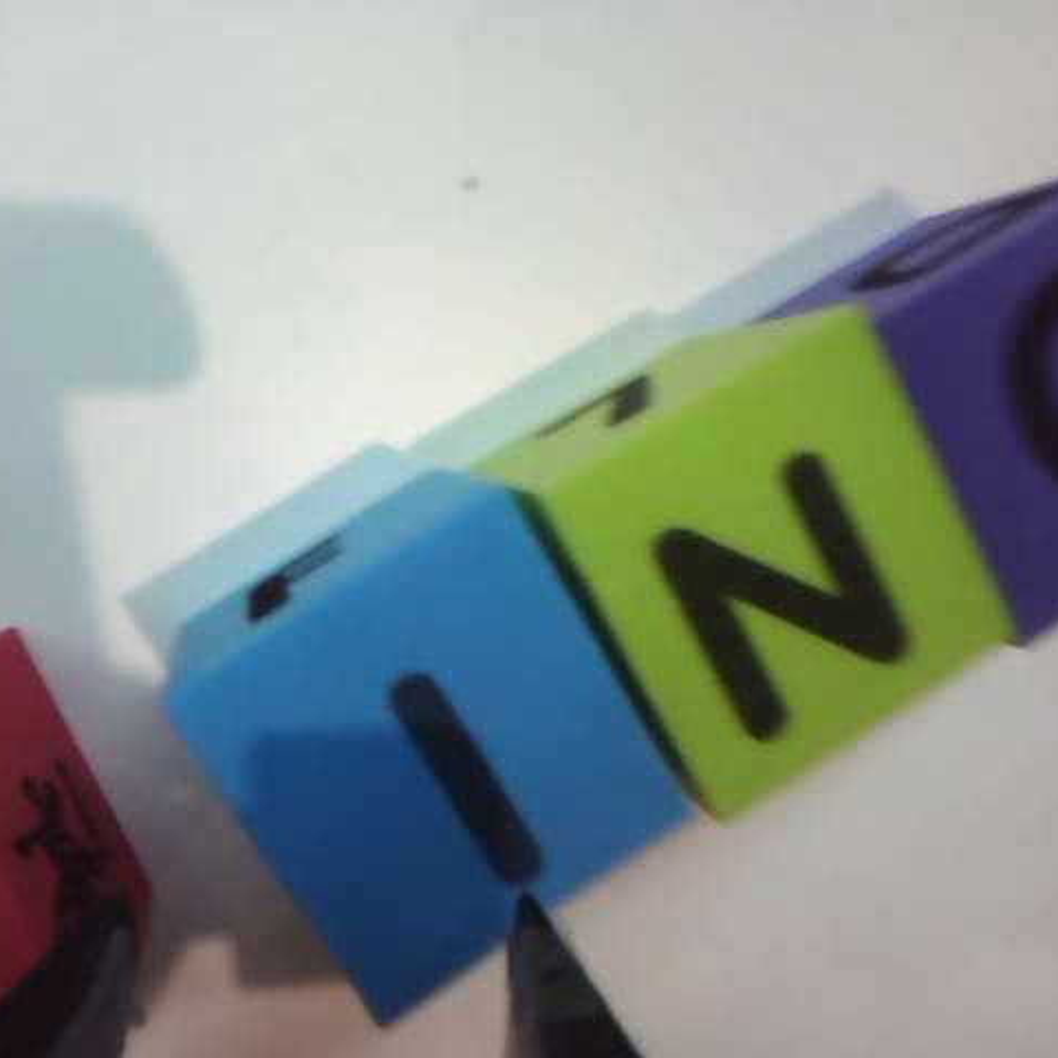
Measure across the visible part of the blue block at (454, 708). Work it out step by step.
Physical span ≈ 4.7 cm
Edge pixels: (256, 843), (582, 622)
Span in pixels = sqrt((582 - 256)^2 + (843 - 622)^2) = 394 px
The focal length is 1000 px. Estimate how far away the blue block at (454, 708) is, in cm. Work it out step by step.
Distance from the camera = focal length * physical span / span in pixels = 1000 * 4.7 / 394 = 11.9 cm
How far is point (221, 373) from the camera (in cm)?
16.2
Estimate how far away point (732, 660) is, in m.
0.127
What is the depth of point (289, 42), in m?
0.160
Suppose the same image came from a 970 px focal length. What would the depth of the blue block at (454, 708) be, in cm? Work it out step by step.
Distance from the camera = focal length * physical span / span in pixels = 970 * 4.7 / 394 = 11.6 cm
